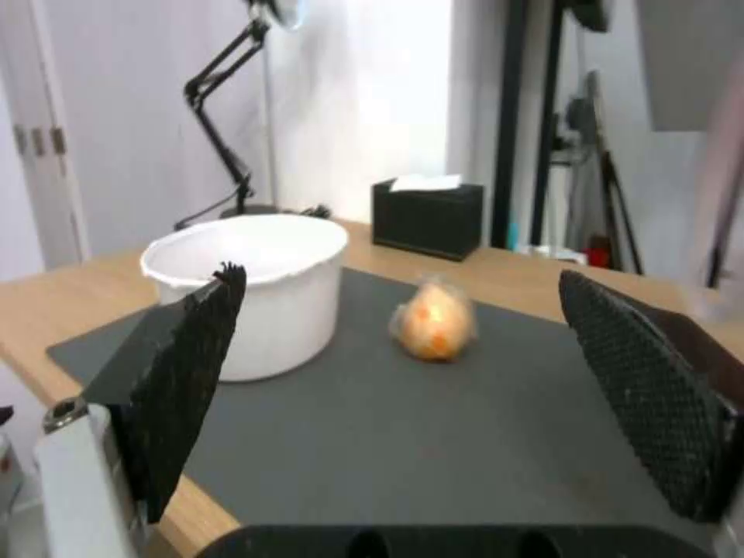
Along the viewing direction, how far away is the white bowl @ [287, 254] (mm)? Looks like 546 millimeters.
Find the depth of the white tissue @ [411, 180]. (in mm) About 746 millimeters.
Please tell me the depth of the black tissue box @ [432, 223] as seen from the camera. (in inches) The black tissue box @ [432, 223] sits about 27.7 inches away.
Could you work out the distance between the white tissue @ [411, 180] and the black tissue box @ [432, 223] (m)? Roughly 0.086 meters in a straight line.
